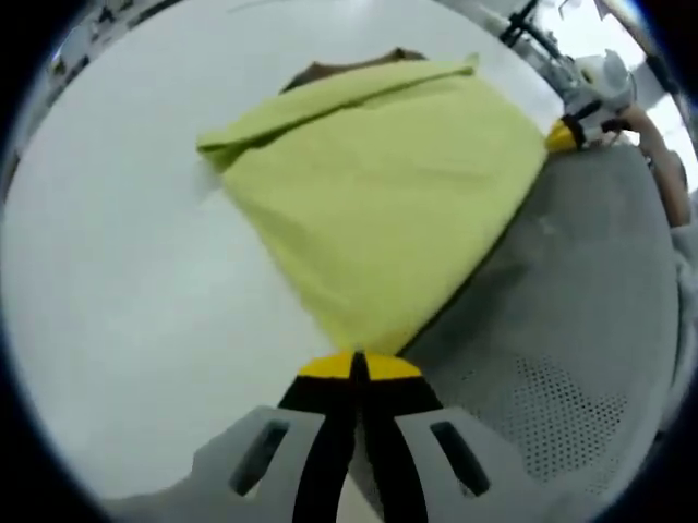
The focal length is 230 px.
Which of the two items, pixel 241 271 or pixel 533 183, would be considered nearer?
pixel 241 271

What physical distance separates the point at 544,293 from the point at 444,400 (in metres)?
0.14

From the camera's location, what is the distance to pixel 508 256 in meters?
0.17

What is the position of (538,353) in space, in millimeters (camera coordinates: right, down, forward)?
(168, 90, 151)

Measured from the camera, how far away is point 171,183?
12.0 cm

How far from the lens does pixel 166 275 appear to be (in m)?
0.11

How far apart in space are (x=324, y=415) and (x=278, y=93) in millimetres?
216

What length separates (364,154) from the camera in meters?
0.15

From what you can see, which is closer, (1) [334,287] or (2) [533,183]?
(1) [334,287]

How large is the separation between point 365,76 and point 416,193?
117mm

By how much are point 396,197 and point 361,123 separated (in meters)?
0.07

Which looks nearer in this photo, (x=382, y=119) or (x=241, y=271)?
(x=241, y=271)

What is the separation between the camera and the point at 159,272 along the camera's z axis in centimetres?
10.8

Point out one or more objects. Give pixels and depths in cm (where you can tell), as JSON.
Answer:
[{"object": "yellow-green garment", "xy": [381, 185], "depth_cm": 14.6}, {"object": "white table", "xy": [120, 271]}]

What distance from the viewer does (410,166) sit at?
0.15 metres

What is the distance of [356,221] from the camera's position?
137 millimetres

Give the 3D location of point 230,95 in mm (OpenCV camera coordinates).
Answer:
(-110, -140, 144)

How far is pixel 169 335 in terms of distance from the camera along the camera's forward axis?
102 millimetres
